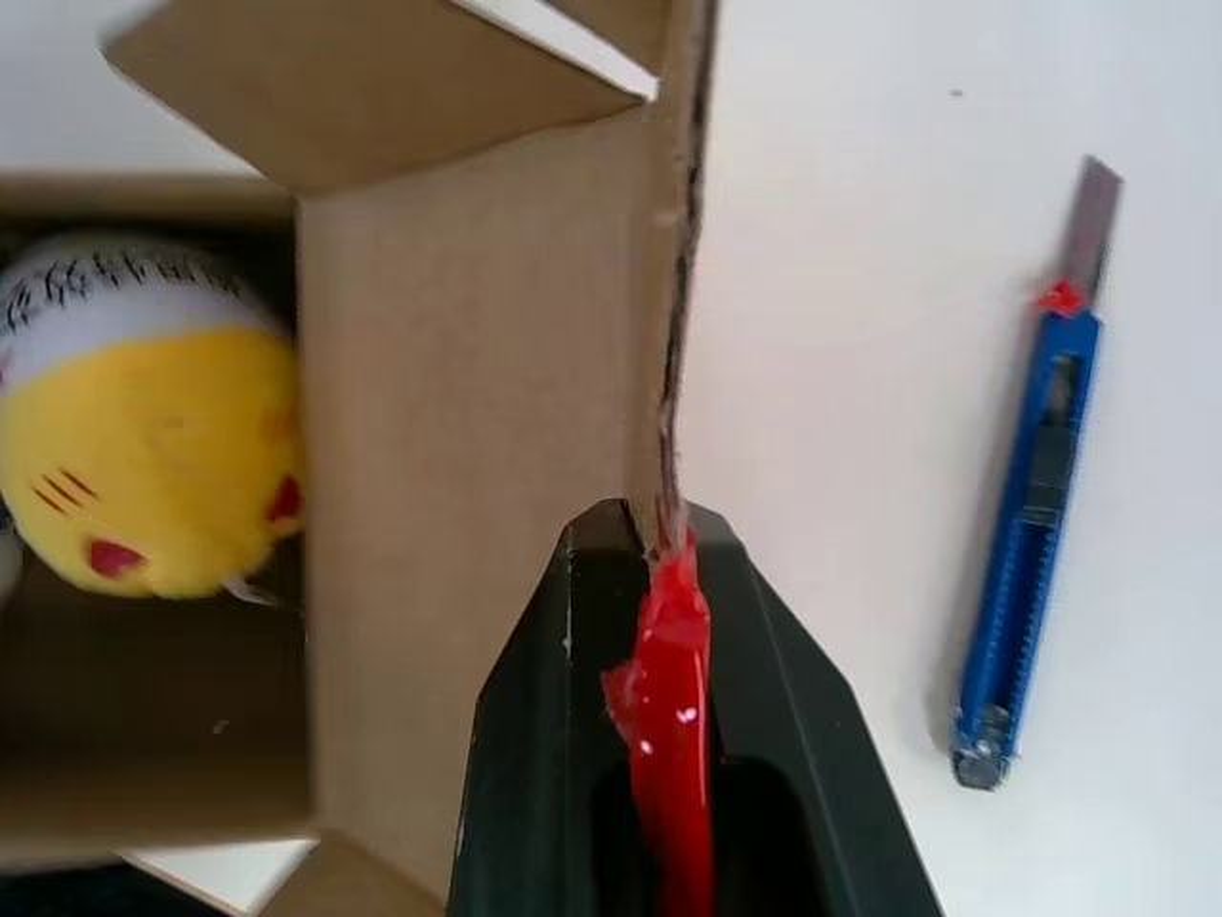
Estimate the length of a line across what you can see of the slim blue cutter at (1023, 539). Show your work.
Actual span ≈ 17.1 cm
Endpoints: (972, 787), (1101, 164)
Apparent span = √((1101 - 972)² + (787 - 164)²) = 636 px
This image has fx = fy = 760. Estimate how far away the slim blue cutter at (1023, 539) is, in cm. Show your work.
Depth = focal length × actual span / apparent span = 760 × 17.1 / 636 = 20.4 cm
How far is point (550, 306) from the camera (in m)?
0.115
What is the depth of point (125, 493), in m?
0.149
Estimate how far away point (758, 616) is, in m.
0.070
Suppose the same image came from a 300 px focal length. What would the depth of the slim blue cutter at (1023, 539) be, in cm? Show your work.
Depth = focal length × actual span / apparent span = 300 × 17.1 / 636 = 8.1 cm
